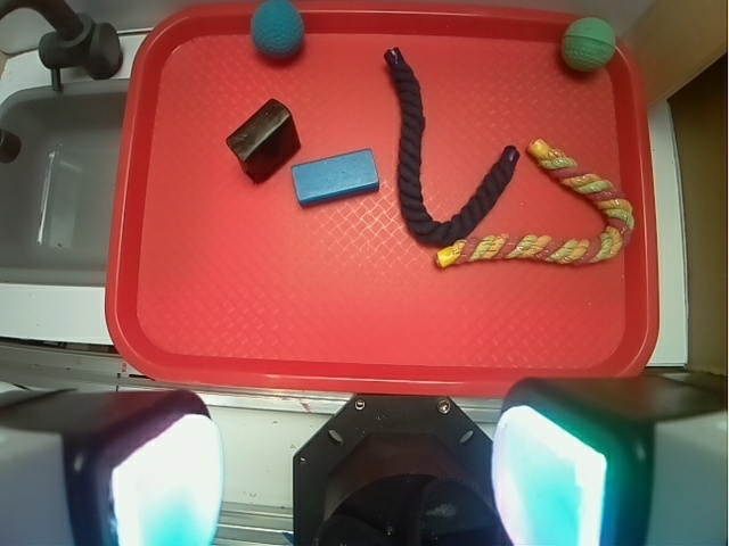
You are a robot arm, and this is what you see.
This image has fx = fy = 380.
Prompt: Could you tell me whether the blue block would fit into a gap 8 cm wide?
Response: Yep.

Prompt: Need to know how long the blue block is before moving on. Report lengths in centimetres.
Response: The actual length of the blue block is close to 6.3 cm.

Prompt: How far does the green ball seen at 589,43 sit from the tray seen at 343,308 (centimetres)?
Response: Going straight from the tray to the green ball seen at 589,43 covers 28.0 cm.

Prompt: Range to the black box (centimetres)?
Response: The distance between the lens and the black box is 26.0 cm.

